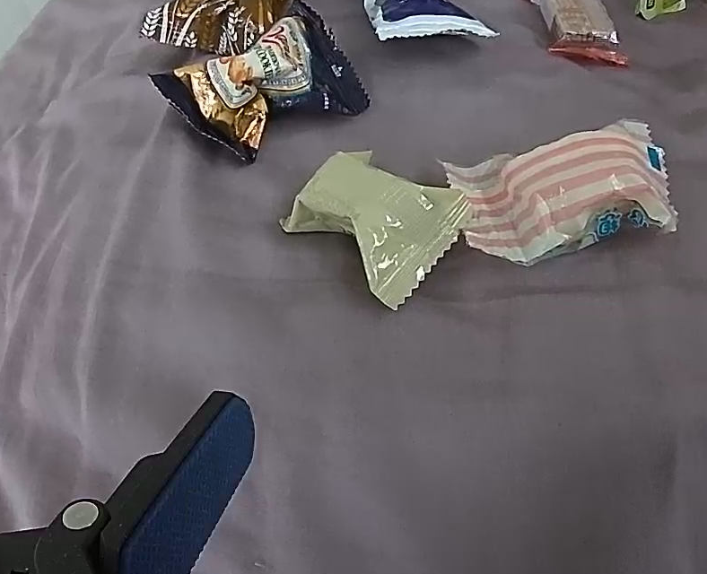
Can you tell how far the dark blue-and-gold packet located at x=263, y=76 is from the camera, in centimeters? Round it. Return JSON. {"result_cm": 18}
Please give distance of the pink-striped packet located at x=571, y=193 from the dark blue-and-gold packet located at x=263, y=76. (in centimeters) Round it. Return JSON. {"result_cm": 11}
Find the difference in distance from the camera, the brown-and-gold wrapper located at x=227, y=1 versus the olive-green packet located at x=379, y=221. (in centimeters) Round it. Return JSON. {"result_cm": 8}
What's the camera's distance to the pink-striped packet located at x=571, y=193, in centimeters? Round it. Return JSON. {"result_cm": 14}
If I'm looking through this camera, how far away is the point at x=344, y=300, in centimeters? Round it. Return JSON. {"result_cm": 15}
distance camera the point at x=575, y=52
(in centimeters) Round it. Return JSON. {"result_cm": 18}
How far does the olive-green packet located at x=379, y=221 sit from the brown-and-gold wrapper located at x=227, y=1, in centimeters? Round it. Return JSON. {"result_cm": 15}
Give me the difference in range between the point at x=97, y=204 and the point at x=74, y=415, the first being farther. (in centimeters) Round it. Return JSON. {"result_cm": 5}
